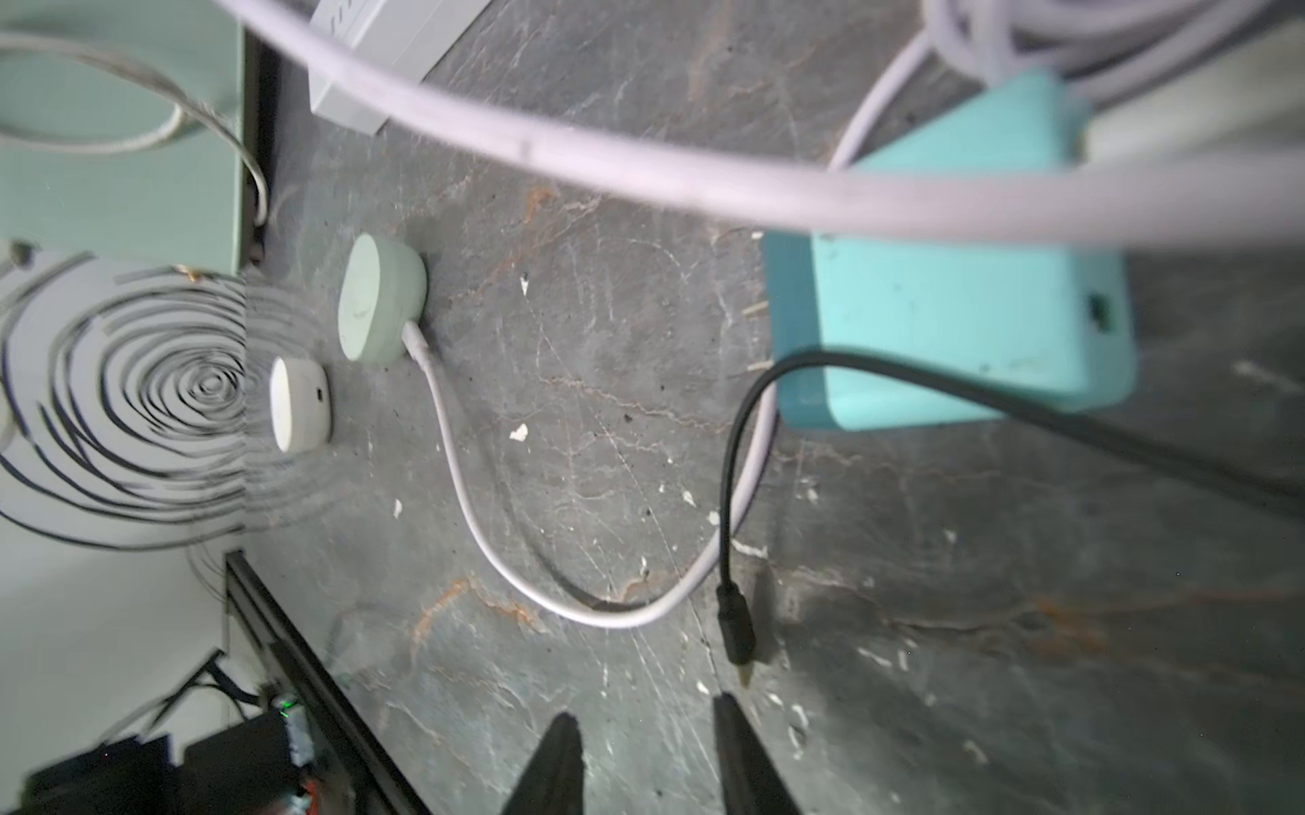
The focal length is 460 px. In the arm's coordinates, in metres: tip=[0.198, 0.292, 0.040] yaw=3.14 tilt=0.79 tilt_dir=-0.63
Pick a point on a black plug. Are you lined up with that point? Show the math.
Black plug: at (735, 628)
Going straight down, the gripper lands at: (722, 614)
Gap right in the picture ≈ 0.004 m
Gap up in the picture ≈ -0.002 m
Picture right, in the arm's axes = (cos(yaw), sin(yaw)) = (cos(3.14), sin(3.14)) = (-1.000, 0.002)
Picture up, in the arm's axes = (-sin(yaw), cos(yaw)) = (-0.002, -1.000)
Move = gap right × picture right + gap up × picture up = 0.004 × (-1.000, 0.002) + (-0.002) × (-0.002, -1.000) = (-0.004, 0.002) m
New position = tip + move = (0.198, 0.292) + (-0.004, 0.002) = (0.194, 0.294) m
Length of the move = √((-0.004)² + 0.002²) = 0.004 m
Lined up (within 0.02 m)? 0.004 < 0.02, so yes
